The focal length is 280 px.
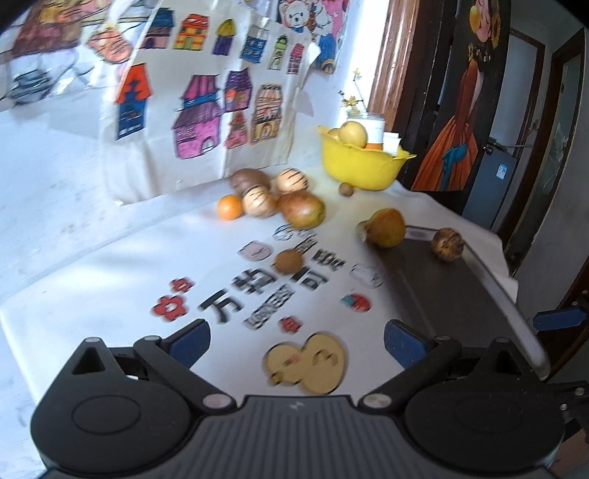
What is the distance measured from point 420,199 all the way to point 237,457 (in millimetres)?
648

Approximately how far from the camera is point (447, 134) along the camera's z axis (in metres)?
0.880

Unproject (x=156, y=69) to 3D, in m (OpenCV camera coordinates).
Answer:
(-0.148, -0.195, 0.209)

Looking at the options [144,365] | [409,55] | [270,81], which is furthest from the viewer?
[409,55]

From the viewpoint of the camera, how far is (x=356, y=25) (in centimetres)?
48.0

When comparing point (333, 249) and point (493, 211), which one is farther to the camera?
point (493, 211)

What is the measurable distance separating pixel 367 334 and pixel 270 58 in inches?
15.93

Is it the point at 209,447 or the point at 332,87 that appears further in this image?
the point at 332,87

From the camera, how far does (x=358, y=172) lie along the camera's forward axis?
0.509m

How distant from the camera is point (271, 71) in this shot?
36.1 centimetres

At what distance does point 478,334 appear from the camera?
0.249 m

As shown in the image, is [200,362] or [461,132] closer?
[200,362]

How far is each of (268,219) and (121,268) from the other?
0.207m

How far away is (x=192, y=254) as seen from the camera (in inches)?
11.04

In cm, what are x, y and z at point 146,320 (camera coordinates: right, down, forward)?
(-12.5, 5.4, 19.8)

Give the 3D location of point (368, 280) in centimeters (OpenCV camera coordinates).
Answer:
(8.1, 3.0, 30.3)

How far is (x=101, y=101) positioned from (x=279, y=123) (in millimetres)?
317

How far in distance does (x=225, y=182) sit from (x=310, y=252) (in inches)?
7.04

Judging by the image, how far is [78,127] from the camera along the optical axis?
0.176 meters

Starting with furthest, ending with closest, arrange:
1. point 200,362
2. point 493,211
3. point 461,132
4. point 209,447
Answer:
point 493,211 → point 461,132 → point 200,362 → point 209,447

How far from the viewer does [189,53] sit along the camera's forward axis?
22.9cm

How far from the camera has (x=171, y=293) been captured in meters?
0.229

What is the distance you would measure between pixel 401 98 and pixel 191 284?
643mm
